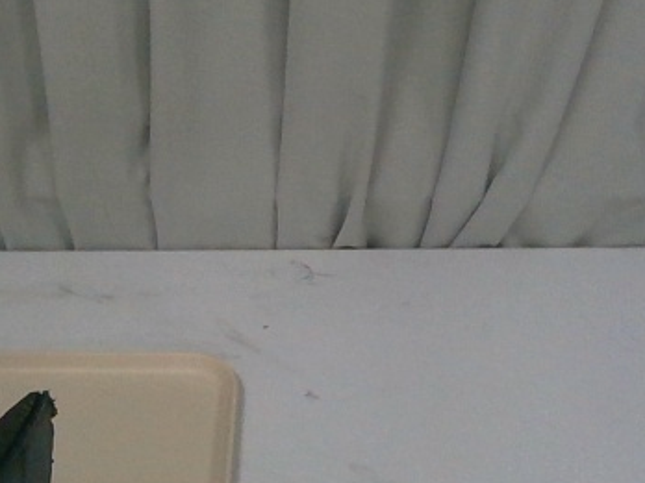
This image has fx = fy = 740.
Operator: which is nearer, the surface at (145, 250) or the surface at (95, 8)
Answer in a sentence.
Robot: Between the surface at (145, 250) and the surface at (95, 8), the lens is nearest to the surface at (95, 8).
Operator: Give the depth of the surface at (349, 363) relative to the camera. Answer in centimetres. Answer in a sentence.
Robot: Seen from the camera, the surface at (349, 363) lies at a depth of 51.4 cm.
Operator: For my depth test, please say which of the surface at (523, 239) and the surface at (208, 30) is the farther object. Answer in a sentence.
Robot: When the surface at (523, 239) and the surface at (208, 30) are compared by camera distance, the farther is the surface at (523, 239).
Operator: Find the distance between the surface at (608, 274) and the camera. Answer in centimetres. Answer in a sentence.
Robot: The camera sees the surface at (608, 274) at a depth of 62.1 cm.
Operator: How far back from the lens is the surface at (156, 382) (centimetres)? Answer in a sentence.
Robot: The surface at (156, 382) has a depth from the camera of 48.8 cm.
